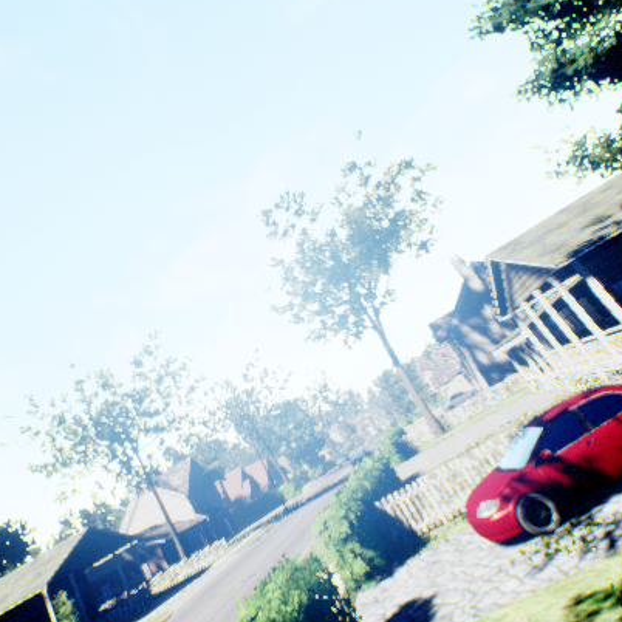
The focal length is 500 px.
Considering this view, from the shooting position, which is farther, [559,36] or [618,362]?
[559,36]

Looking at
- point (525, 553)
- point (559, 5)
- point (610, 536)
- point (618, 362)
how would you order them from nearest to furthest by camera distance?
point (610, 536) < point (525, 553) < point (618, 362) < point (559, 5)

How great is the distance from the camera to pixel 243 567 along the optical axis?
27503 mm

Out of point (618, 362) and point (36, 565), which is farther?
point (36, 565)

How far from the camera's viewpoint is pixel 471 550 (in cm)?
1108

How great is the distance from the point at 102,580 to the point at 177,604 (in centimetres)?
2962

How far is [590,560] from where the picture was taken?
797 cm

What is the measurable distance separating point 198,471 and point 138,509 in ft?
31.0

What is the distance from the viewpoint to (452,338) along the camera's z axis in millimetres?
48217

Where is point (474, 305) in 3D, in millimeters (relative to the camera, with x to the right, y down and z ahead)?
(14487, -524, 48291)

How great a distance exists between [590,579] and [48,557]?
117ft

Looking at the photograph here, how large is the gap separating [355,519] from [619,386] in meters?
6.36

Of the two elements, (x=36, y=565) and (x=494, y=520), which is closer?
(x=494, y=520)

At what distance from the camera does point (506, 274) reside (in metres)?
23.1

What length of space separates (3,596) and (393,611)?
32.3 m

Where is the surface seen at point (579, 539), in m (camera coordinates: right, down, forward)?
(4.27, 3.72, 8.89)

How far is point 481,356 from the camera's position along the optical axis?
47422mm

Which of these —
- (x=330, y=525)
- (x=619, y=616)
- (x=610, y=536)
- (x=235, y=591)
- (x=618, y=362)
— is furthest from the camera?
(x=235, y=591)

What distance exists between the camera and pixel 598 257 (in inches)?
935

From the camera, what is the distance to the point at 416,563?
1205cm

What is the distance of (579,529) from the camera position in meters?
9.26

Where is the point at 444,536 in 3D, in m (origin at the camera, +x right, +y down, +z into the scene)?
(3.17, 5.57, 12.99)

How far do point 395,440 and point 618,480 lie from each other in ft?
90.2
